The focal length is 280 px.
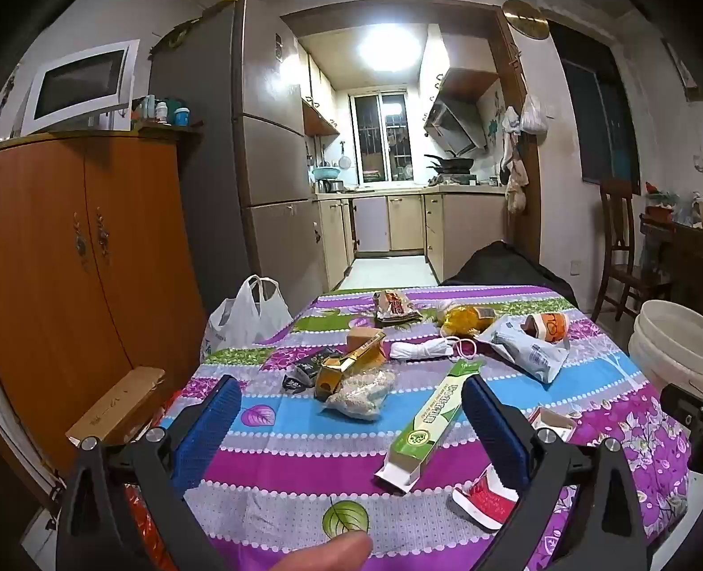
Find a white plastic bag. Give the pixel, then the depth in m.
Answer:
[247,314], 0.729 m

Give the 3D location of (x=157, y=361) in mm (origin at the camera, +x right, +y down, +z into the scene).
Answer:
(-616, 234, 680)

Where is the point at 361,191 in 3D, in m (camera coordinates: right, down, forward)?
(0.119, -1.114, 3.102)

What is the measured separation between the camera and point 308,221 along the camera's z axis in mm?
1317

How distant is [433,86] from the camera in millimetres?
1844

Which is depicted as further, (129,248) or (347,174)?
(347,174)

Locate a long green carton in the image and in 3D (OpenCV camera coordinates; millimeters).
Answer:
(435,416), at (79, 123, 228)

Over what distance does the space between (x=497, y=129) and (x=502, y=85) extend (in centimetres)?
41.0

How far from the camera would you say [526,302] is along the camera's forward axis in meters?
0.479

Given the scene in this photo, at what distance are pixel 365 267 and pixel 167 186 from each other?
2.252 m

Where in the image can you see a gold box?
[348, 365]

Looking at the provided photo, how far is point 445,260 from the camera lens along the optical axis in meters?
1.720

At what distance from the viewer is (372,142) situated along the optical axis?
3.316 metres

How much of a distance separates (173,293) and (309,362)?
70.3 centimetres

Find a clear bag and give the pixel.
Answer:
[363,394]

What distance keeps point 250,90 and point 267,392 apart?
100.4 cm

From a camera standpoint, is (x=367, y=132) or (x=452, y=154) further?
(x=367, y=132)

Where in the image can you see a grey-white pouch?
[528, 347]

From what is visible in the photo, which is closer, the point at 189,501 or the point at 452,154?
the point at 189,501

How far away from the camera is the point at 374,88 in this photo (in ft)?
9.752

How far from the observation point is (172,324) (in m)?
0.770

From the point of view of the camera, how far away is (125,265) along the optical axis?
58.5cm

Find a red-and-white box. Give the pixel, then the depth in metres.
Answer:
(484, 501), 0.145 metres
